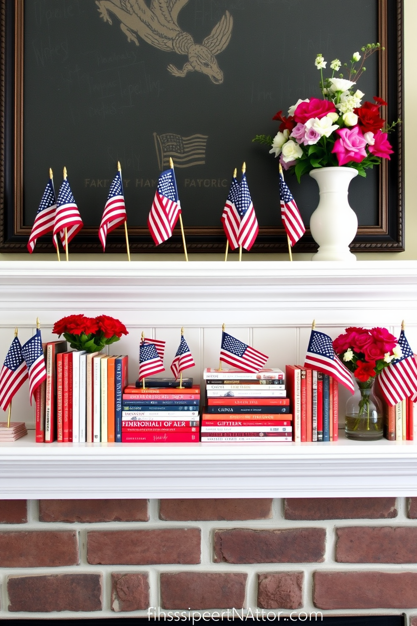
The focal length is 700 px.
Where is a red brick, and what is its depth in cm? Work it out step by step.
Position in the image: (215, 509)
Opposite edges: (159, 510), (270, 507)
Apparent span = √((270 - 159)² + (510 - 507)²) = 111 px
True span ≈ 22.3 cm
Distance from the camera = focal length · true span / apparent span = 700 · 22.3 / 111 = 140.6 cm
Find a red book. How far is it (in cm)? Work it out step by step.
Position in the image: (51, 387)
Opposite edges: (48, 442), (54, 341)
Apparent span = √((54 - 48)² + (442 - 341)²) = 101 px
True span ≈ 19.5 cm
Distance from the camera = focal length · true span / apparent span = 700 · 19.5 / 101 = 135.1 cm
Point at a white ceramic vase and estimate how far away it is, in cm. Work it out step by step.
Position in the image: (333, 215)
Opposite edges: (333, 167), (333, 260)
Apparent span = 260 - 167 = 93 px
True span ≈ 18.6 cm
Distance from the camera = focal length · true span / apparent span = 700 · 18.6 / 93 = 140.0 cm
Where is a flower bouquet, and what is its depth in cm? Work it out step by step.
Position in the image: (333, 124)
Opposite edges: (283, 167), (379, 48)
Apparent span = √((379 - 283)² + (167 - 48)²) = 153 px
True span ≈ 30.1 cm
Distance from the camera = focal length · true span / apparent span = 700 · 30.1 / 153 = 137.7 cm
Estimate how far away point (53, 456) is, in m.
1.295
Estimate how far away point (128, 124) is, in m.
1.478
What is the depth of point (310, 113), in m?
1.365
